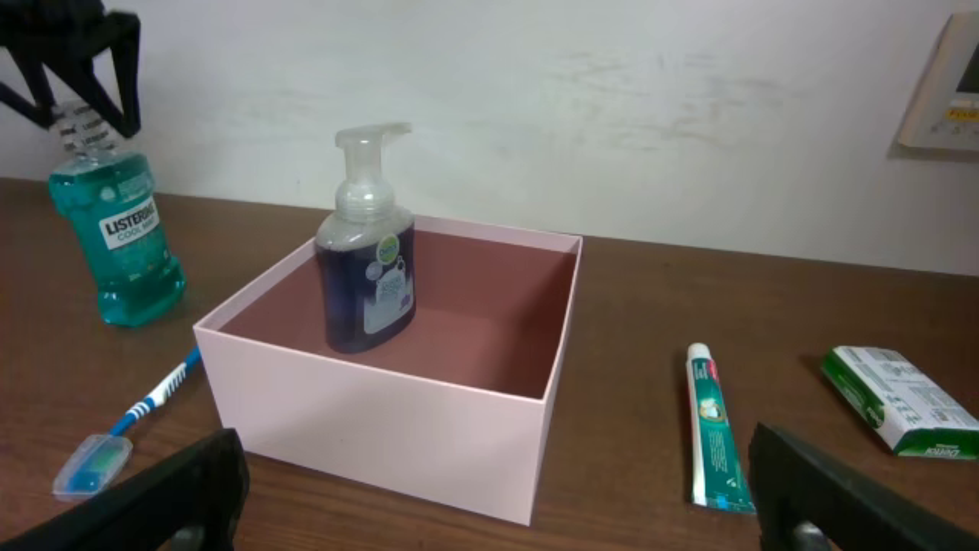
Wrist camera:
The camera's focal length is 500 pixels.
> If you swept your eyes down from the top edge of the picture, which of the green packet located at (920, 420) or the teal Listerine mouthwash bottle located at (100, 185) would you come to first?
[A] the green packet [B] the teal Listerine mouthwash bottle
[B]
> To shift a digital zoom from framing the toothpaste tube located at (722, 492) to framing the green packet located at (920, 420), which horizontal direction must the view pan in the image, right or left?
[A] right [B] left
[A]
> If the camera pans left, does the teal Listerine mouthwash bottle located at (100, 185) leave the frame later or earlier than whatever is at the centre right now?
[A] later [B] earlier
[A]
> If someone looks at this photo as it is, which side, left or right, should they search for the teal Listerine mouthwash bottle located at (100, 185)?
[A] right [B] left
[B]
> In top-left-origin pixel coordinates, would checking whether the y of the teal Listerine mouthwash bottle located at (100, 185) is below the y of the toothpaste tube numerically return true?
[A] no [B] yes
[B]
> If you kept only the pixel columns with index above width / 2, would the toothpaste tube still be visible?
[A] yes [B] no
[A]
